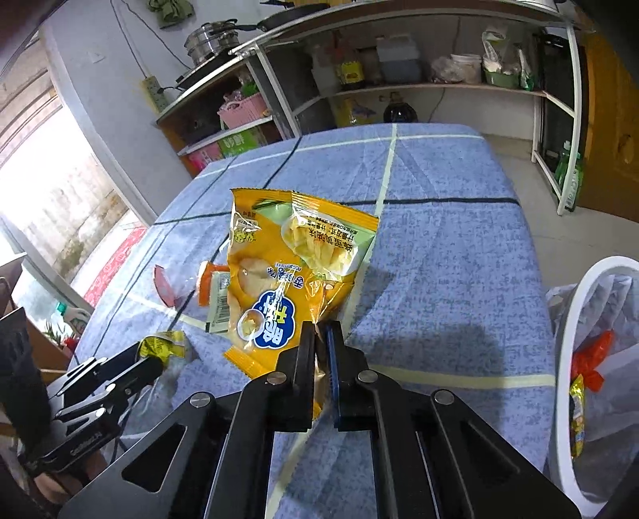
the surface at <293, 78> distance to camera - 29.3 inches
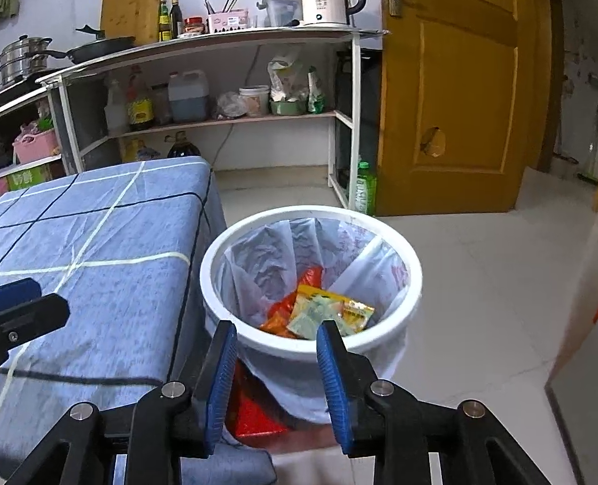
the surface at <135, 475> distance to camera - 1.7 inches
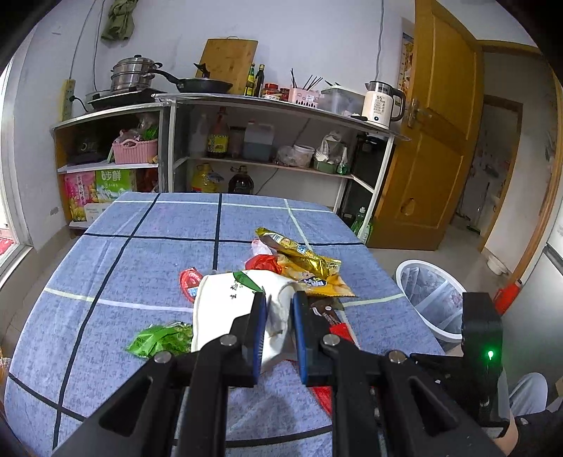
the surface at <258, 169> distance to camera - 50.9 inches
